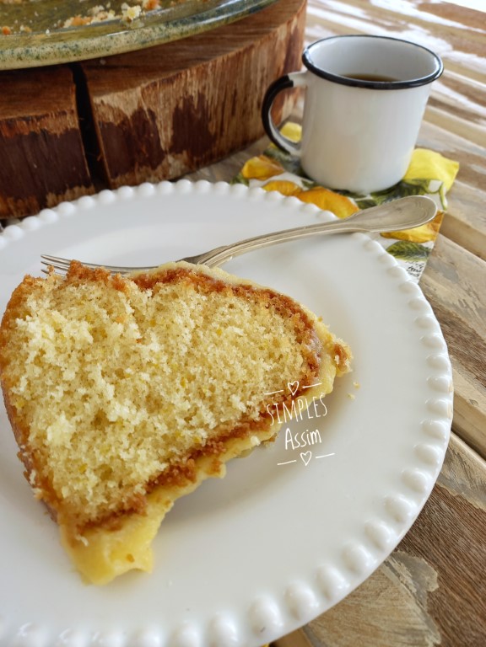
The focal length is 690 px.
Question: In this picture, how far from the camera is the lemon print napkin? Reply in plain English.
Answer: Around 38 centimetres.

Question: How far off is the mug handle near (267, 107) from whoever took this picture? Reply in plain English.
Answer: 39 centimetres from the camera.

Question: Tell me how far into the scene the silver fork sits, measured from the camera. Reply in plain English.
Answer: Approximately 34 centimetres.

Question: Who's closer to the camera, the surface at (54, 435) or the white enamel mug near (358, 109)? Reply in plain English.
Answer: The nearer one is the surface at (54, 435).

